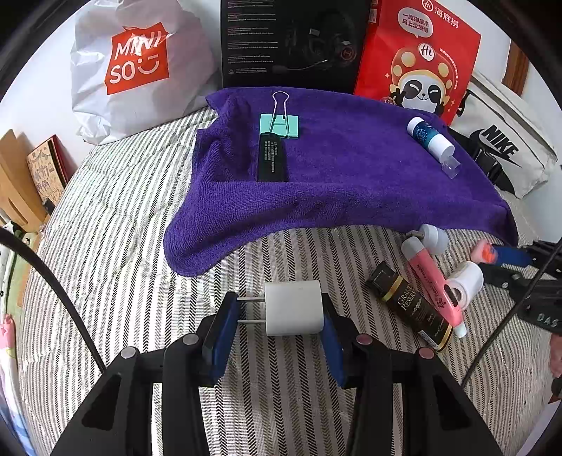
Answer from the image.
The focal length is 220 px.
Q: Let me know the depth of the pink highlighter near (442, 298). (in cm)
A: Close to 11.7 cm.
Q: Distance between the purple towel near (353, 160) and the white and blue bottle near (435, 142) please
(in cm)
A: Approximately 14.6 cm.
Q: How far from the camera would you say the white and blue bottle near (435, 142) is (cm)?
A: The depth is 21.1 cm.
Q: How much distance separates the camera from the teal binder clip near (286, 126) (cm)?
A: Estimated at 20.5 cm.
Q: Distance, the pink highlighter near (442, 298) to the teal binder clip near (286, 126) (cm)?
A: About 21.6 cm.
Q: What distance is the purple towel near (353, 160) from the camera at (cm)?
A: It's 19.9 cm away.
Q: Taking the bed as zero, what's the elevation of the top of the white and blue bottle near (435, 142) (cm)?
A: Its top is 3.8 cm up.
